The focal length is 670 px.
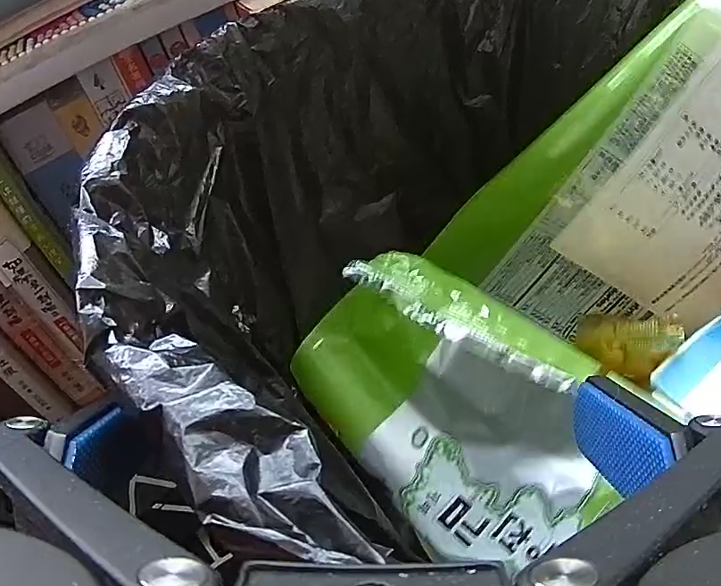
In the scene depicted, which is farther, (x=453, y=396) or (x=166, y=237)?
(x=453, y=396)

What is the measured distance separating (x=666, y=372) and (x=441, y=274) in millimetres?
80

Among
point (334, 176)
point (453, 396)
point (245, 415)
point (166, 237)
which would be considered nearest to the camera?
point (245, 415)

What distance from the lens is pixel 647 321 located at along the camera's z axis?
0.739 ft

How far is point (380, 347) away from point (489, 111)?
104mm

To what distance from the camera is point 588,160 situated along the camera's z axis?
216mm

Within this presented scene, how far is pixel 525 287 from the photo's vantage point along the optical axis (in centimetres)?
24.7

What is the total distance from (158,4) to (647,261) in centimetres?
19.9

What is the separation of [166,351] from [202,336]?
25 millimetres

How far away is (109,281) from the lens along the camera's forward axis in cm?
12.0

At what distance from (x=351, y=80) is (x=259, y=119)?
0.136ft

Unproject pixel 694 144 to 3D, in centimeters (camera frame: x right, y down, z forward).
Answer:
(11.4, -4.8, 20.3)

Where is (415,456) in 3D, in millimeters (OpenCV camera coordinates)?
(17, 52, 205)

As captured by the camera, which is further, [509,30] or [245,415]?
[509,30]

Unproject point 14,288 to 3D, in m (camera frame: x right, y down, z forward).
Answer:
(-0.156, 0.001, 0.273)

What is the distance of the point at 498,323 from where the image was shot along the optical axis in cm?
19.3

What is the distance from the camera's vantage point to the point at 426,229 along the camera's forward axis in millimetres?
265

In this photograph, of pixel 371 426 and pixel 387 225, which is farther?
pixel 387 225

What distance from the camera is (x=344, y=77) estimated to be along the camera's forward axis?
22.0 centimetres

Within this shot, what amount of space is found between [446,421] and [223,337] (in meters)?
0.09

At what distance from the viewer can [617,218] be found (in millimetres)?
224

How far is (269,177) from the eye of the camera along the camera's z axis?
204 millimetres

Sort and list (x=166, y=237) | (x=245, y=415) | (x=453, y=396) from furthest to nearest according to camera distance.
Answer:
(x=453, y=396)
(x=166, y=237)
(x=245, y=415)
